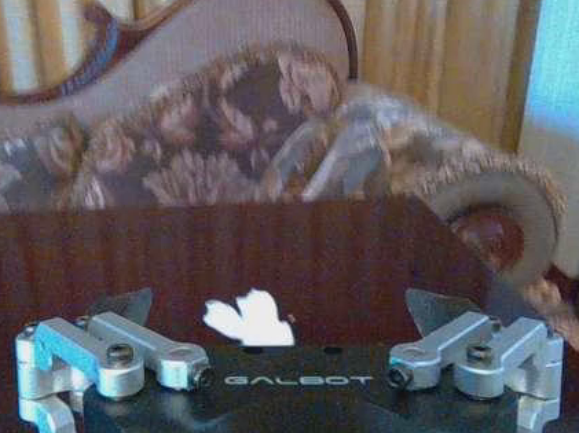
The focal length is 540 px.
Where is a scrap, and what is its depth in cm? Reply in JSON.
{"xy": [249, 318], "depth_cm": 37.2}
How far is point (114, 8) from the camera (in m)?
2.074
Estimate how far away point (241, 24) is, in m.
1.611
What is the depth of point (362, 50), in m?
2.318
